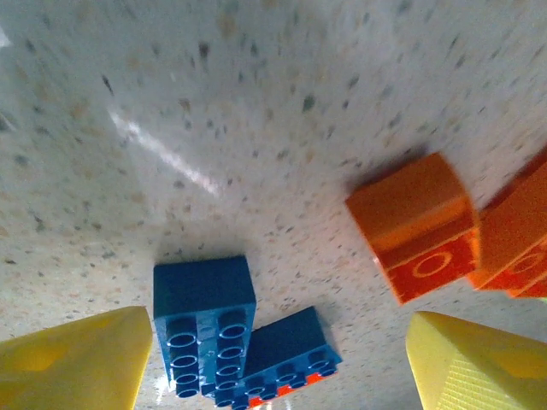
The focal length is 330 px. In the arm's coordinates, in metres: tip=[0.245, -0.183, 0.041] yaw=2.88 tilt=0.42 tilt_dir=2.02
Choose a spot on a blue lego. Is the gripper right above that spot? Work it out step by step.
Blue lego: pixel (203, 299)
Going straight down, the gripper lands at: (253, 243)
Offset right in the image ≈ -0.020 m
Offset up in the image ≈ -0.005 m
Image right, in the arm's axes = (cos(yaw), sin(yaw)) = (cos(2.88), sin(2.88)) = (-0.966, 0.259)
Image up, in the arm's axes = (-sin(yaw), cos(yaw)) = (-0.259, -0.966)
Move = offset right × image right + offset up × image up = -0.020 × (-0.966, 0.259) + (-0.005) × (-0.259, -0.966) = (0.021, 0.000) m
New position = tip + move = (0.245, -0.183) + (0.021, 0.000) = (0.266, -0.183) m
Distance to move = √(0.021² + 0.000²) = 0.021 m
Lined up (within 0.02 m)? 0.021 ≥ 0.02, so no
